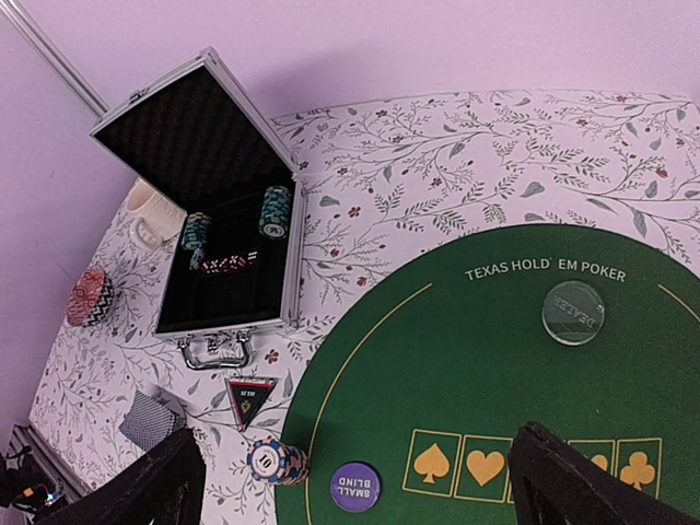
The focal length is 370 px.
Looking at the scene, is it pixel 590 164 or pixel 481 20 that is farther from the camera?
pixel 481 20

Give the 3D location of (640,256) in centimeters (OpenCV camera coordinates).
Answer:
(28.7, -0.4, 29.6)

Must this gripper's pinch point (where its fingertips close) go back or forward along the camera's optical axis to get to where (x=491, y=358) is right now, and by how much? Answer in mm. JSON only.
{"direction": "forward", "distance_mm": 217}

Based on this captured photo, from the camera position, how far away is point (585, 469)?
0.062 meters

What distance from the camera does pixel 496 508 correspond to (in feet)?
0.792

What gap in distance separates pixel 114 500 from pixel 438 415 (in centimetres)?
29.0

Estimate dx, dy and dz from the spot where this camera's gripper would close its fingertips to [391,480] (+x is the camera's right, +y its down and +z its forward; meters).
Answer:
(0.033, 0.139, 0.192)

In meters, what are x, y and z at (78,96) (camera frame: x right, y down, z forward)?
(-0.643, -0.384, 0.656)

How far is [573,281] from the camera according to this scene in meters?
0.307

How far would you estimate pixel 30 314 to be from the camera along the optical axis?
59.3 cm

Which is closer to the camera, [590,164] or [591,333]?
[591,333]

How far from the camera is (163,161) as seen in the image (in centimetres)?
45.5

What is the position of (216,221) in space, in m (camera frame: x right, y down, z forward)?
(-0.201, -0.057, 0.526)

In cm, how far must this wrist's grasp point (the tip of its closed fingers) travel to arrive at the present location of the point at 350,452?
25.0

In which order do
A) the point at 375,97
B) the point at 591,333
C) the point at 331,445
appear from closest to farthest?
the point at 591,333, the point at 331,445, the point at 375,97

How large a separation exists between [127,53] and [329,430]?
0.742 meters

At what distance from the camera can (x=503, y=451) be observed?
265mm

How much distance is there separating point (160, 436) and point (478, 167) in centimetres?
49.7

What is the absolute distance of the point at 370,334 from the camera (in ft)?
1.205

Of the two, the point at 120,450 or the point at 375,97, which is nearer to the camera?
the point at 120,450

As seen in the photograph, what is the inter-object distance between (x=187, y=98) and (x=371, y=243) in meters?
0.268

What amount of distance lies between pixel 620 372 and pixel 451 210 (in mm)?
249

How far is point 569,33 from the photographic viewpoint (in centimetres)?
36.9

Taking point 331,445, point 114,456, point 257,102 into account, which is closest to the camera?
point 331,445

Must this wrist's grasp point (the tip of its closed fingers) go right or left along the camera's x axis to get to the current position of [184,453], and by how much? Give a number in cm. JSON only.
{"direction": "left", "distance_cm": 4.5}

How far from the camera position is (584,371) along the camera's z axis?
0.887ft

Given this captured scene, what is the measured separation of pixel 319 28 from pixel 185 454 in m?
0.554
